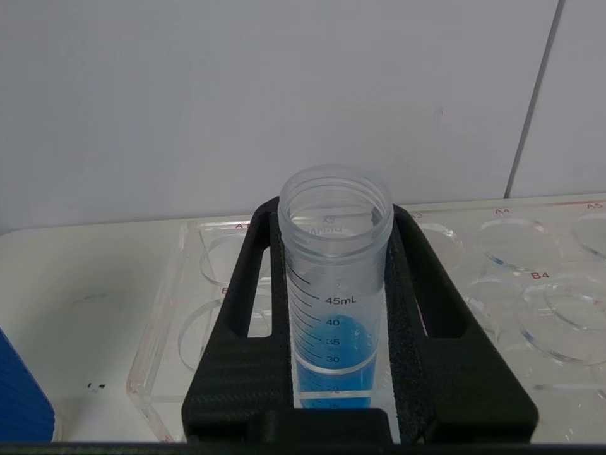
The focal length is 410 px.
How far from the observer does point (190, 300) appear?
265mm

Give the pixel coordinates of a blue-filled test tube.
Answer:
(334,265)

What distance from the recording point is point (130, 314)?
260 mm

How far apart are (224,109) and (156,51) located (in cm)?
5.0

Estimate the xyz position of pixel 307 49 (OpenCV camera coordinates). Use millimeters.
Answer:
(2, -101, 231)

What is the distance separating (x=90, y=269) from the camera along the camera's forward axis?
29.2 cm

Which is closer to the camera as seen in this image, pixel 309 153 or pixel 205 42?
pixel 205 42

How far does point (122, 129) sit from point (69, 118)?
0.111 ft

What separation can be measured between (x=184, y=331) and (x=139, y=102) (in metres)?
0.14

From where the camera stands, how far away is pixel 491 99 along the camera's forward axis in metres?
0.25

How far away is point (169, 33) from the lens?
225 mm

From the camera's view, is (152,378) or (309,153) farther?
(309,153)

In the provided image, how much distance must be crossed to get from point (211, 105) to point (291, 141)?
0.06 meters

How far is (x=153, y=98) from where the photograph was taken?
25.2cm

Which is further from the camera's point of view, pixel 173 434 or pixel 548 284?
pixel 548 284

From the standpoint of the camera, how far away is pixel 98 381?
0.22 metres

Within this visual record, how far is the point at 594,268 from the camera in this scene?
24.4 centimetres

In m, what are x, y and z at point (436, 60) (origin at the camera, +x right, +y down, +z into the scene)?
(0.077, -0.096, 0.235)
